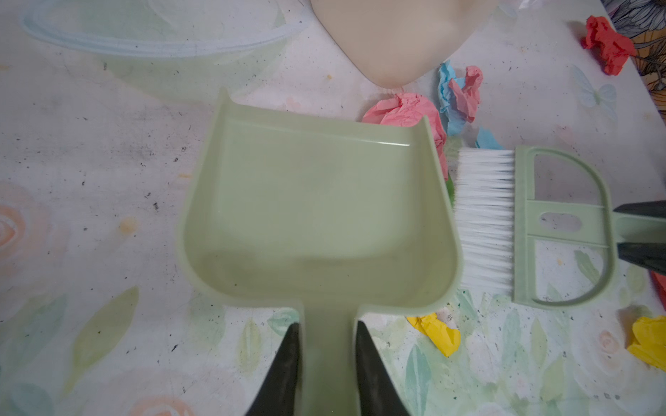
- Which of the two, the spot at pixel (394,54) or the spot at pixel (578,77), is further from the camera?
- The spot at pixel (578,77).
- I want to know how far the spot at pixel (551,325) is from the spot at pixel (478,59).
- About 344 mm.
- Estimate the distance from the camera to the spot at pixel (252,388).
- About 184 mm.
